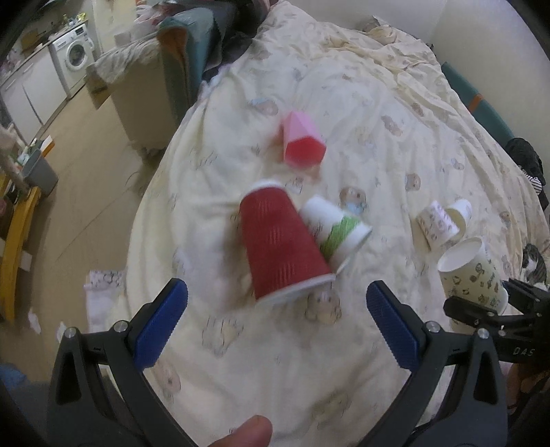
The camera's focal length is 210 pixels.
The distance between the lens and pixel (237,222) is 26.0 centimeters.
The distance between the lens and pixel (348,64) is 62.2 centimeters.
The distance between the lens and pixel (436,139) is 44.9 centimeters.
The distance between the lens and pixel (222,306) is 21.5 centimeters.
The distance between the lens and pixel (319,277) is 17.9 centimeters.
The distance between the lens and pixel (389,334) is 7.6 centimeters.
